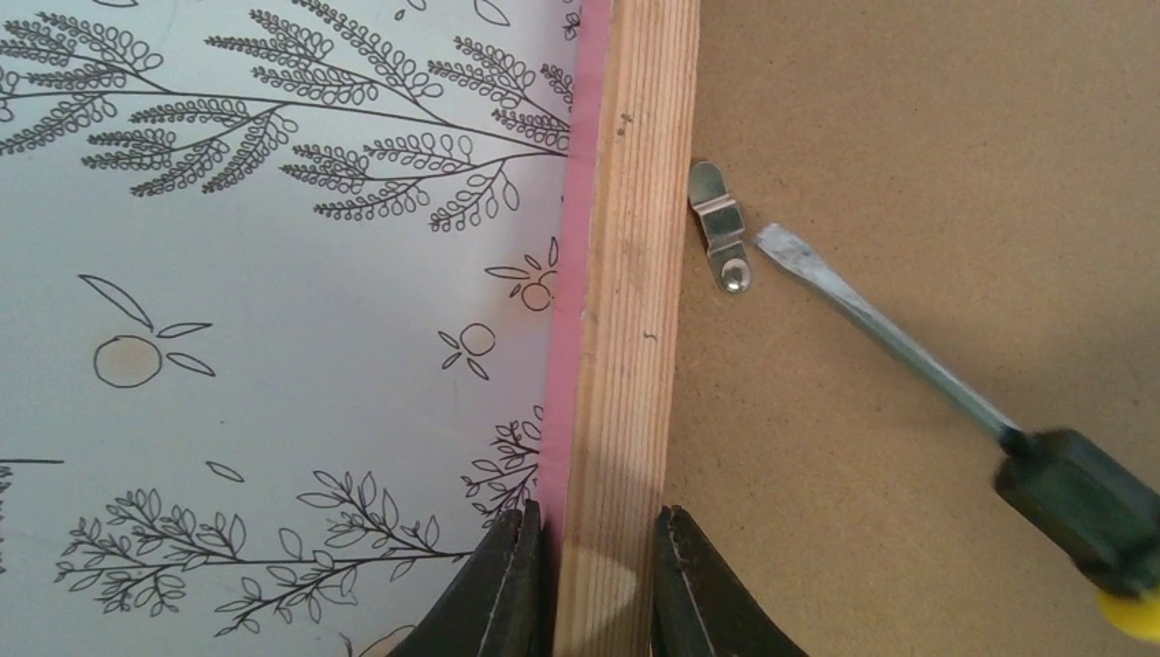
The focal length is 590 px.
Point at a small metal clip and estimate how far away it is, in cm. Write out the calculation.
Position in the image: (714, 205)
Edges: (701, 162), (742, 292)
Size in pixels = sqrt((742 - 701)**2 + (292 - 162)**2) = 136 px
Real size ~ 2.4 cm
Distance = focal length * real size / size in pixels = 590 * 2.4 / 136 = 10.4 cm
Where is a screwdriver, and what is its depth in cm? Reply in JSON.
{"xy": [1060, 482], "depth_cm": 7.8}
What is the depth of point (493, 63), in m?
0.10
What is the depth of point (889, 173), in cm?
11.7
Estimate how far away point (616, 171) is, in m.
0.09
